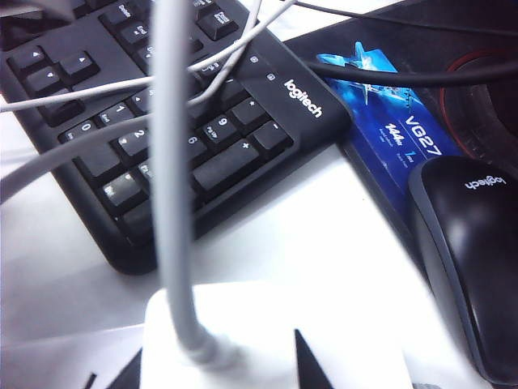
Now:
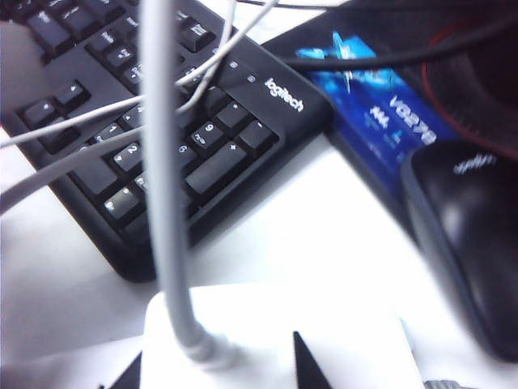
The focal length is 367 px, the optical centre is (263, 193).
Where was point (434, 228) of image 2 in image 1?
[437, 242]
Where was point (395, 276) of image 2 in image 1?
[388, 285]
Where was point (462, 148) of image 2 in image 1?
[474, 162]
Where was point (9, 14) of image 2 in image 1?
out of view
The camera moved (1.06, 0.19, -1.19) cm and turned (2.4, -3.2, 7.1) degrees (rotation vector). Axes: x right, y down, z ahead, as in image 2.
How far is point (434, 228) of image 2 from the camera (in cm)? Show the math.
Match in image 1: (437, 242)
Lens distortion: small
With the camera's turn undone = (437, 242) rotated by (-2.4, 3.2, -7.1) degrees = (470, 235)
Parallax in x = 470 - 434 = 36 px
Pixels from centre = 470 - 263 = 207 px
Depth = (focal length × move right - pixels from centre × move ahead) / parallax = (367 × 1.06 - 207 × (-1.19)) / 36 = (389.02 - (-246.33)) / 36 = 635.35 / 36 = 17.6 cm
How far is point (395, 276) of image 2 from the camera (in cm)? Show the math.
Match in image 1: (388, 285)
Lens distortion: small
With the camera's turn undone = (388, 285) rotated by (-2.4, 3.2, -7.1) degrees = (425, 286)
Parallax in x = 425 - 395 = 30 px
Pixels from centre = 425 - 263 = 162 px
Depth = (focal length × move right - pixels from centre × move ahead) / parallax = (367 × 1.06 - 162 × (-1.19)) / 30 = (389.02 - (-192.78)) / 30 = 581.8 / 30 = 19.4 cm
